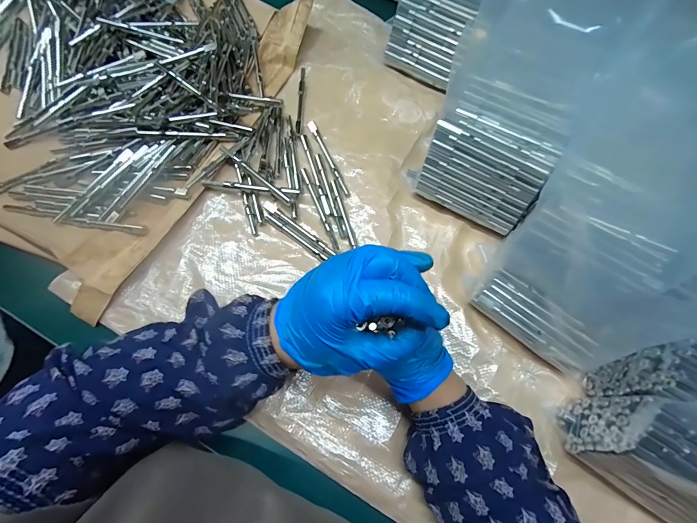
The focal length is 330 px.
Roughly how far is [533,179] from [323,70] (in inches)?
12.33

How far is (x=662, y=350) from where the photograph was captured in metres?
0.262

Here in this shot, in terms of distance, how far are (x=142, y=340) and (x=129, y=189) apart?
0.675 feet

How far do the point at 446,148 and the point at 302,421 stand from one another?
29.7 cm

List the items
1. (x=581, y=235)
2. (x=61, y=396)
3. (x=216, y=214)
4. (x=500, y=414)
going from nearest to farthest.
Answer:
(x=61, y=396) → (x=500, y=414) → (x=581, y=235) → (x=216, y=214)

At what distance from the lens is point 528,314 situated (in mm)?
322

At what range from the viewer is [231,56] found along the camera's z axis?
1.424ft

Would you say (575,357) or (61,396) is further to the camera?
(575,357)

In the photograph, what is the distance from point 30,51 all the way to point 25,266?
0.997ft

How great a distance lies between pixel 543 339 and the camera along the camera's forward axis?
0.319 m

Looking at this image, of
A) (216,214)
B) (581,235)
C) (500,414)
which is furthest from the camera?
(216,214)

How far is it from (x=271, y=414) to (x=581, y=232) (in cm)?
32.8

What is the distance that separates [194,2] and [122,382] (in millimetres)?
537

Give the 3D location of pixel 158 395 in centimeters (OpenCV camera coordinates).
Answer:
(-14.0, 9.8, 23.9)

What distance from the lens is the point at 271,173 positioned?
390 mm

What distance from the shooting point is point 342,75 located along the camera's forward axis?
0.443 m

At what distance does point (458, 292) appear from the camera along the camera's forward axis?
0.351 m

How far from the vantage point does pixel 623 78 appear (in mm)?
312

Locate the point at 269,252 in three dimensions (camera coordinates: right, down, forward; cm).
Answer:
(-8.9, -1.0, 36.3)

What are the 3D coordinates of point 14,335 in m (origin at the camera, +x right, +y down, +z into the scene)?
(-0.495, 0.109, 0.482)

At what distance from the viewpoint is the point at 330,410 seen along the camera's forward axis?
0.308 m

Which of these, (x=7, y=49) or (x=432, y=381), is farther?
(x=7, y=49)

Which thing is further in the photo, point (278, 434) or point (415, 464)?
point (278, 434)
